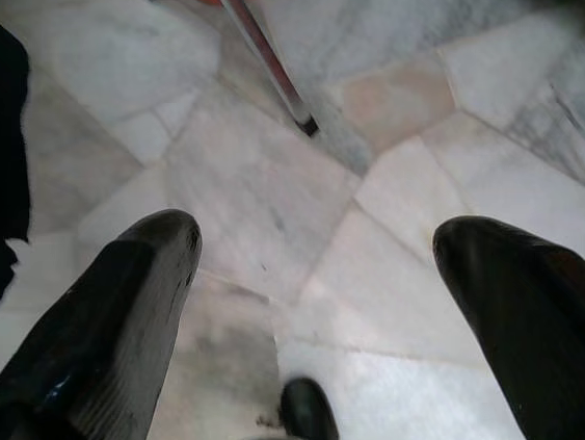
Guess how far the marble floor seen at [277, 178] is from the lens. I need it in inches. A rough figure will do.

About 27 inches.

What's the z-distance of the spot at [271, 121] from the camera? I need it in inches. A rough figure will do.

About 28 inches.

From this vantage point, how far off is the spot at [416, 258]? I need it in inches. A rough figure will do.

About 26 inches.

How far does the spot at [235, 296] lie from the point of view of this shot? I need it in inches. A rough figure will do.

About 26 inches.

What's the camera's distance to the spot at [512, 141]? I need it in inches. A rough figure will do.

About 27 inches.

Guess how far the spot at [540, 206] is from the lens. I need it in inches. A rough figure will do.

About 26 inches.

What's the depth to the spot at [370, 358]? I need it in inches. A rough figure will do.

About 25 inches.

